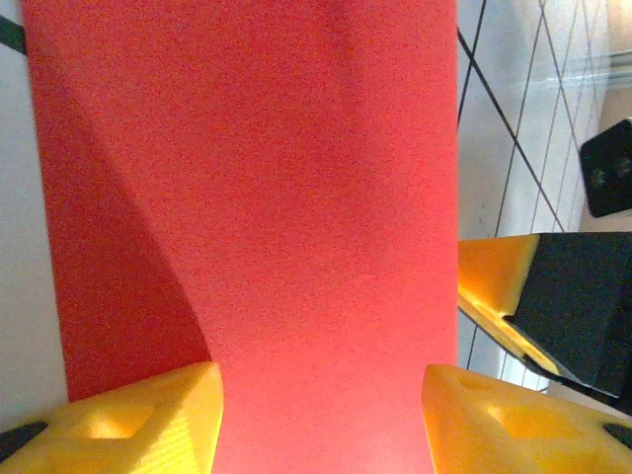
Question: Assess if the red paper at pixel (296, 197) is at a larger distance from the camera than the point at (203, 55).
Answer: yes

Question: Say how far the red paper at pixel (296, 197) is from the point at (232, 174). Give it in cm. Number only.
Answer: 2.2

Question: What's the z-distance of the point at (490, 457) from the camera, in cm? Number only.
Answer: 6.0

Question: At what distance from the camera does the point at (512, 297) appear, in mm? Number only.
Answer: 144

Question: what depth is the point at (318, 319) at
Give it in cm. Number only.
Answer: 12.6

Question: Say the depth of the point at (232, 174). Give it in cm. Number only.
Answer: 10.1

